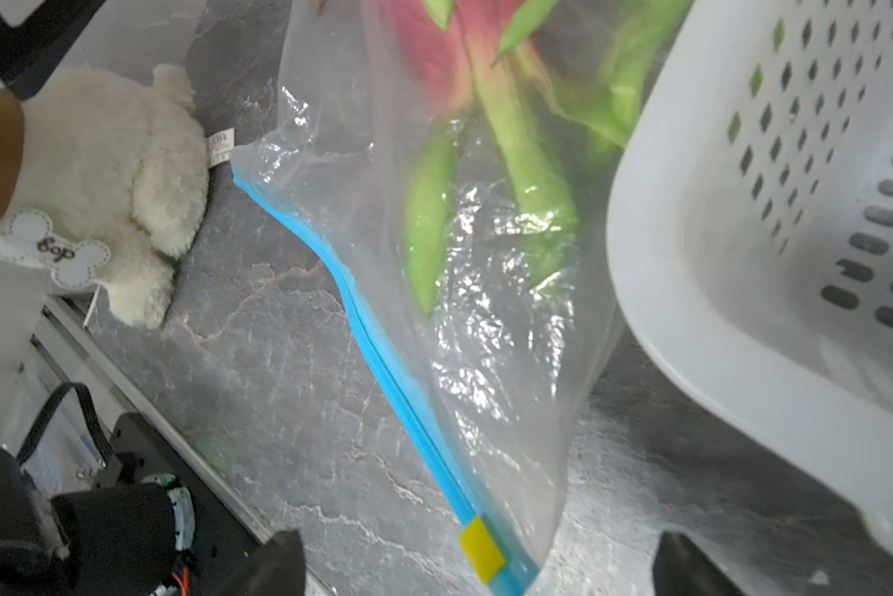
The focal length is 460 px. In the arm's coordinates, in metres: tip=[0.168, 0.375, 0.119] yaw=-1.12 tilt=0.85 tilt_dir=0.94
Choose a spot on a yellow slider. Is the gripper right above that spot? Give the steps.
Yellow slider: at (483, 550)
Spot straight below the gripper: (613, 489)
Offset right in the image ≈ -0.019 m
Offset up in the image ≈ -0.009 m
Image right, in the arm's axes = (cos(yaw), sin(yaw)) = (cos(-1.12), sin(-1.12)) = (0.436, -0.900)
Image up, in the arm's axes = (-sin(yaw), cos(yaw)) = (0.900, 0.436)
Move = offset right × image right + offset up × image up = -0.019 × (0.436, -0.900) + (-0.009) × (0.900, 0.436) = (-0.016, 0.013) m
Target = tip + move = (0.168, 0.375) + (-0.016, 0.013) = (0.152, 0.388) m
Length of the move = √((-0.016)² + 0.013²) = 0.021 m
Lined up (within 0.02 m)? 0.021 ≥ 0.02, so no
